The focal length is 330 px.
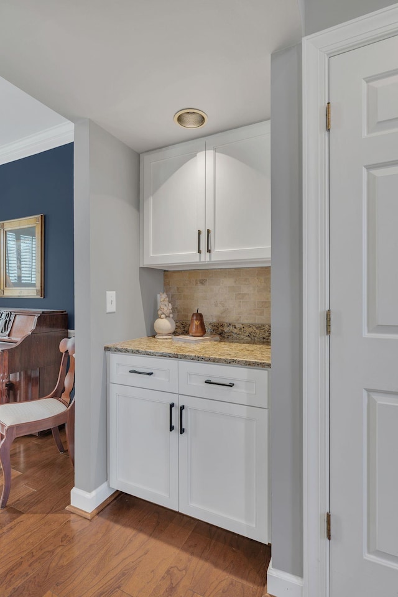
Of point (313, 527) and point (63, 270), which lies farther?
point (63, 270)

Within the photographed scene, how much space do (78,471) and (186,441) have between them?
694 millimetres

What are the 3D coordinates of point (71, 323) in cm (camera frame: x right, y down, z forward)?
(-117, 23, 301)

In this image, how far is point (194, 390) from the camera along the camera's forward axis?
5.37 feet

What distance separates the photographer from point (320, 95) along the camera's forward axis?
1.20 meters

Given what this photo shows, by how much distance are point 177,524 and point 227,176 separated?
192 centimetres

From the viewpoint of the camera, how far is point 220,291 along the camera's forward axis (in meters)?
2.23

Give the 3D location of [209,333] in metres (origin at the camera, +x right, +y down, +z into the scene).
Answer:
(0.07, 0.24, 2.25)

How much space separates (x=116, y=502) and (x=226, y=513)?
2.41 ft

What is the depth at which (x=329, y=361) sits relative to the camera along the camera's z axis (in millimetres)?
1204

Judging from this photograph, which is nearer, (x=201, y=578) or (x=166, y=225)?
(x=201, y=578)

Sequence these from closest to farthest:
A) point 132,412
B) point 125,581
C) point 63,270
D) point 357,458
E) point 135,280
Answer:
point 357,458 < point 125,581 < point 132,412 < point 135,280 < point 63,270

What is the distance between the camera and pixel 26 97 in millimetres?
2408

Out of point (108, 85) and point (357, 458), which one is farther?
point (108, 85)

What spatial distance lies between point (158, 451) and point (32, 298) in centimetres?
227

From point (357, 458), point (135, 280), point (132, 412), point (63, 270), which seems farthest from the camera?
point (63, 270)

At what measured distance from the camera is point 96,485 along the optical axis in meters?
1.85

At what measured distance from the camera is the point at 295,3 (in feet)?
3.60

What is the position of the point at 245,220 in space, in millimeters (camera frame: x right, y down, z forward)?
(262, -436, 1828)

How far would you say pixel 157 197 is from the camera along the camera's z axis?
6.93 ft

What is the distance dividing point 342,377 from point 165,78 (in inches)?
58.3

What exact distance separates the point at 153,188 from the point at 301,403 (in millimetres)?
1570

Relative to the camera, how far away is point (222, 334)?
220 centimetres
